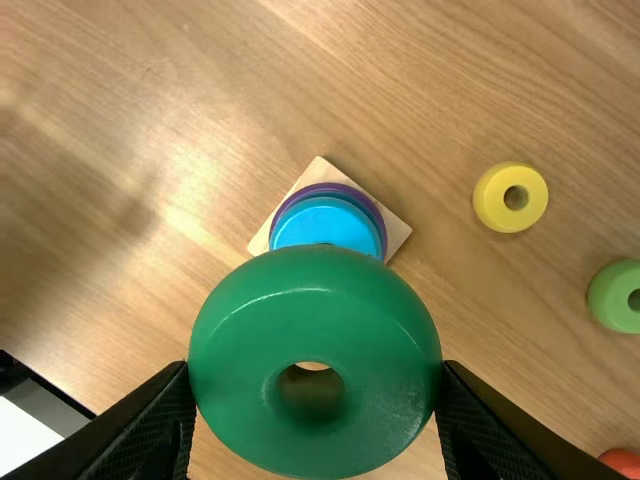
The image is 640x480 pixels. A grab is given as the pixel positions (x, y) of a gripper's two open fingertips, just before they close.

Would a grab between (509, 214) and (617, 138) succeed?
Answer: No

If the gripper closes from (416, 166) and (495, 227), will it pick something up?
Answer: No

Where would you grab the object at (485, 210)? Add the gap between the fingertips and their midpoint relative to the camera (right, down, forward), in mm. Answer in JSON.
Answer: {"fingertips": [[494, 245], [513, 146]], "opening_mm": 70, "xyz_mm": [134, -32, 273]}

